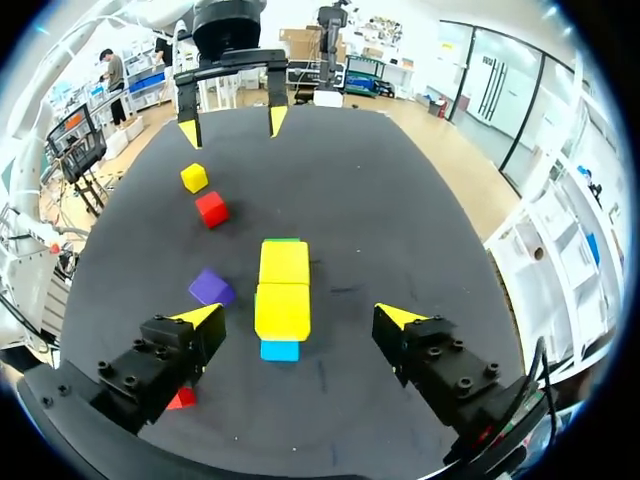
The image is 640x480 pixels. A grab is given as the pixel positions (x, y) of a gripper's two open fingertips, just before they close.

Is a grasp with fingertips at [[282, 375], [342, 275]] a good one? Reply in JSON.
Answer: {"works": false, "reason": "slips"}

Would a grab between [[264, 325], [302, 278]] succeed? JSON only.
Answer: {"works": false, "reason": "too_narrow"}

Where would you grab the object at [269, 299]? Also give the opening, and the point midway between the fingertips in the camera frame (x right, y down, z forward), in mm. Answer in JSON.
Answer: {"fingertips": [[248, 297], [320, 299]], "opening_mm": 53, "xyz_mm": [-16, 47, 146]}

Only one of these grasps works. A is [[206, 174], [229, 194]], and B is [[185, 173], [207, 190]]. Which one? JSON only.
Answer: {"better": "B", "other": "finger_hits_object"}

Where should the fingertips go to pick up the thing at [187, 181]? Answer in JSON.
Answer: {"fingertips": [[179, 188], [212, 174]]}

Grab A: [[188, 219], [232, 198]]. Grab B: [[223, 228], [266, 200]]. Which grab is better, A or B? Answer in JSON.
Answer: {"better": "A", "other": "misses"}

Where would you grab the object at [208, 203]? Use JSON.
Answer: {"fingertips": [[196, 224], [230, 204]]}

